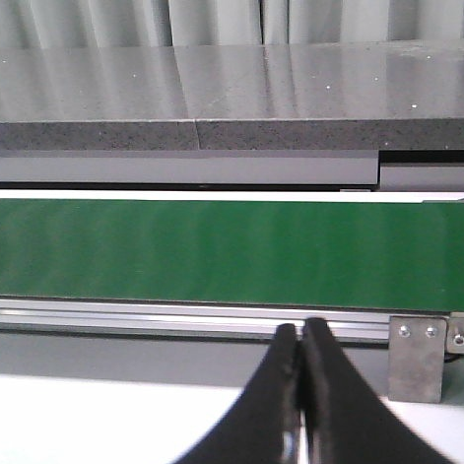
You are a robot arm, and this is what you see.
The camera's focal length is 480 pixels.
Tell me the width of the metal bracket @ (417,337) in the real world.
1.2 in

